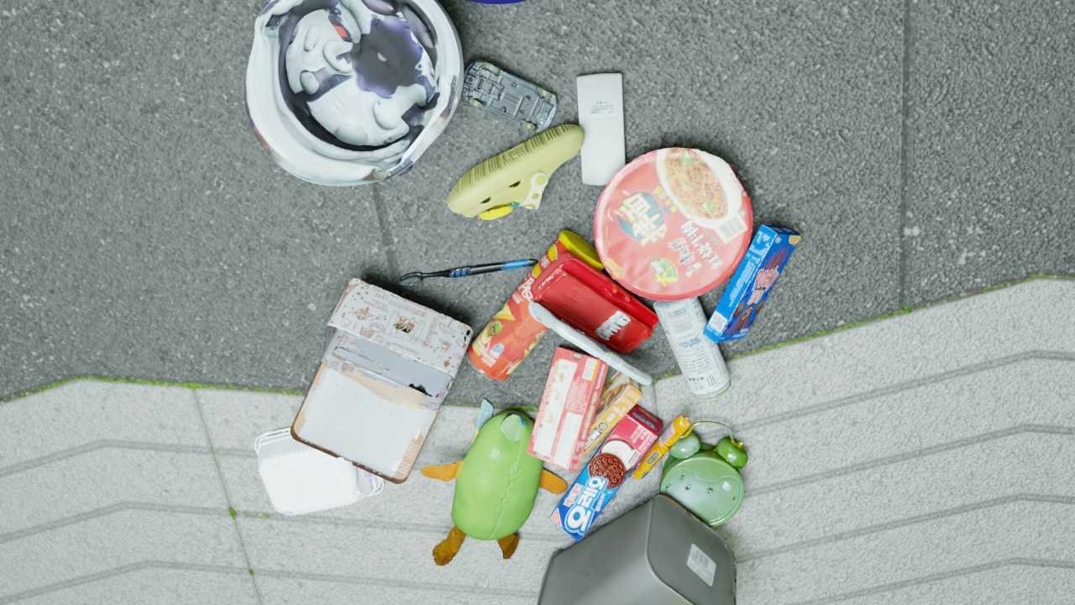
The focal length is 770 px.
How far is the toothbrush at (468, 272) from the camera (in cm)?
103.1
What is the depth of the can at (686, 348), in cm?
102.0
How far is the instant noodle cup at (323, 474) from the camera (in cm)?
113.0
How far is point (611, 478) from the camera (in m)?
1.064
